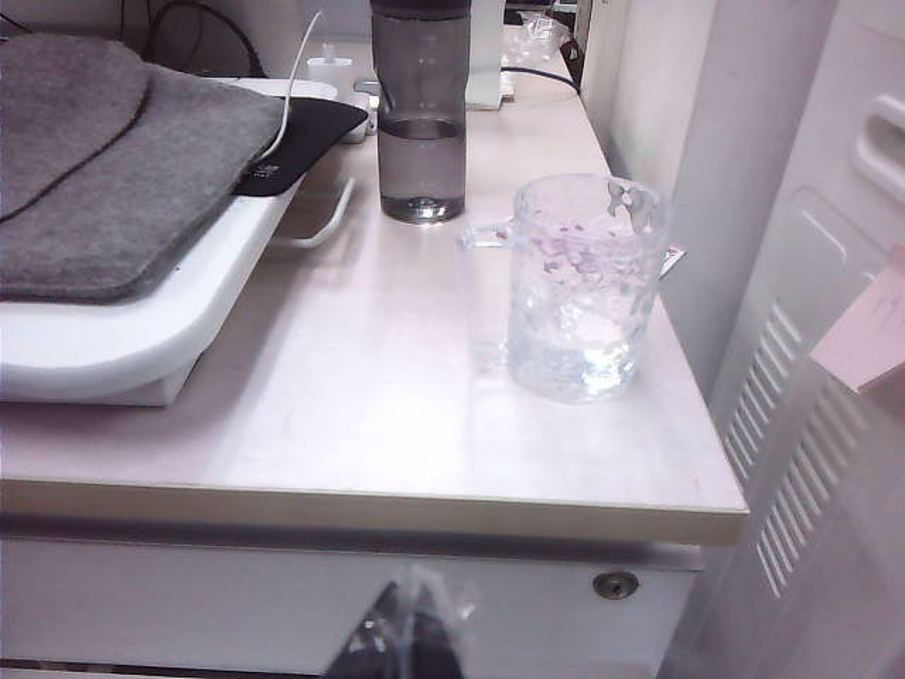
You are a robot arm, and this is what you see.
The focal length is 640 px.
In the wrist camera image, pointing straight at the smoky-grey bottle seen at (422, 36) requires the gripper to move up.
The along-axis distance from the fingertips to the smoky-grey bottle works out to 42 centimeters.
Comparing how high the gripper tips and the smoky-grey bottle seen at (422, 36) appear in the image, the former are lower.
